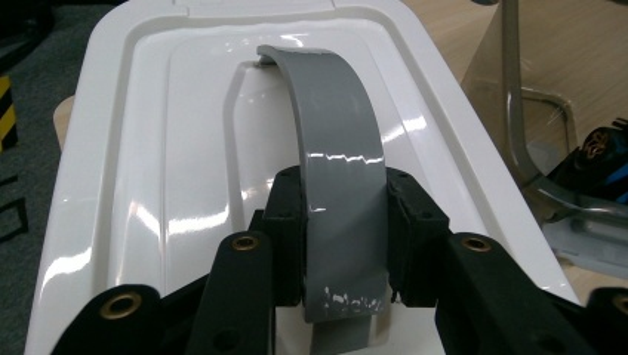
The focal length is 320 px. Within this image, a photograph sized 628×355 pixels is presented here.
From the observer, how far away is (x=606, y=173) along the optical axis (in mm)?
182

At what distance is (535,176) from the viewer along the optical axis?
0.17 metres

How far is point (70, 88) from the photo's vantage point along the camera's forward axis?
3.710 feet

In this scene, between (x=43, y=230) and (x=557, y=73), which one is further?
(x=43, y=230)

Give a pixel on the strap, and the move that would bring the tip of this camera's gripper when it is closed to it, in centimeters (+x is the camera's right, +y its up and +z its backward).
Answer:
[344, 244], offset (-0.2, -1.2, 2.3)

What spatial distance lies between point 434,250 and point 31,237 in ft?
3.79

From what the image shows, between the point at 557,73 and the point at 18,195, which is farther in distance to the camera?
the point at 18,195

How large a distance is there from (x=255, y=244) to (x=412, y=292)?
4.1 centimetres

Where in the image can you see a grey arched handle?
(336, 148)

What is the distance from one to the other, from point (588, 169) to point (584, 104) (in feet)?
0.78

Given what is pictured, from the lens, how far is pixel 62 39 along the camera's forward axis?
1239 mm

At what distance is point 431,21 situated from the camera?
1.360 ft

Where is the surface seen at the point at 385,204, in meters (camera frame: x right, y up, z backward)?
(0.021, -0.008, -0.093)

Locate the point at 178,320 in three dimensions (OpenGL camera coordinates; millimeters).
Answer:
(-27, -30, -65)

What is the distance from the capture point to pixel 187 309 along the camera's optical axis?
0.07 metres

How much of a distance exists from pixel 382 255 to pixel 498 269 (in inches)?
1.34

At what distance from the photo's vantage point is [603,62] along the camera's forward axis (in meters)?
0.39

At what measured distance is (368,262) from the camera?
0.299 ft

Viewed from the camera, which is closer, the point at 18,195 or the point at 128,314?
the point at 128,314
